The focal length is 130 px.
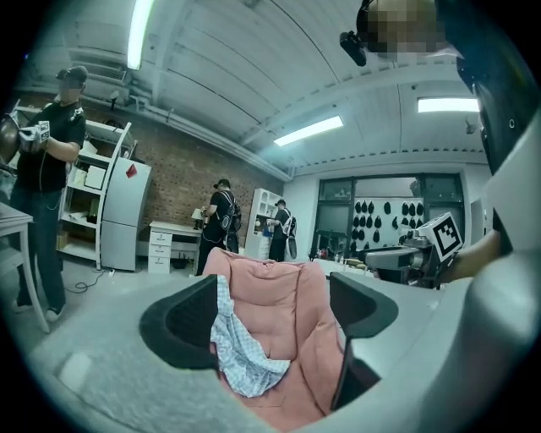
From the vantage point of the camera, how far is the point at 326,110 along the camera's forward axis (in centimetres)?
153.8

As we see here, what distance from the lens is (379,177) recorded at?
2.417 meters

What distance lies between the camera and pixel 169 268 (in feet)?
4.897

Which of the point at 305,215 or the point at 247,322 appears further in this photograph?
the point at 305,215

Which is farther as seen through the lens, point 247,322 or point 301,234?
point 301,234

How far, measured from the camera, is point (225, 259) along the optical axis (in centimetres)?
60.1

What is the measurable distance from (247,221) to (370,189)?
307.0cm

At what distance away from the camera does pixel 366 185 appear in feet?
8.597

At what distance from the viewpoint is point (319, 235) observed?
3233 millimetres

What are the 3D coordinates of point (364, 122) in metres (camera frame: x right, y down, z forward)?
(1.468, -1.450, 1.521)

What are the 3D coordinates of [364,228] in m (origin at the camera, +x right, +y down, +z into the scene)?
(2.068, 0.361, 2.507)

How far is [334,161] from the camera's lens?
289.1 centimetres

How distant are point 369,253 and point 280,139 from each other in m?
2.239

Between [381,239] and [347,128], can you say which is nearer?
[347,128]

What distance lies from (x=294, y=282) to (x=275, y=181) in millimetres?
3387

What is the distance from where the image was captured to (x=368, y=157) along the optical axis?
231.3 cm

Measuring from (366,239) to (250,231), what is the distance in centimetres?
267.0

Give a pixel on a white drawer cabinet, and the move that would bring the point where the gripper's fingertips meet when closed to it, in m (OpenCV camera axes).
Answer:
(165, 248), offset (-1.534, 0.451, 1.357)
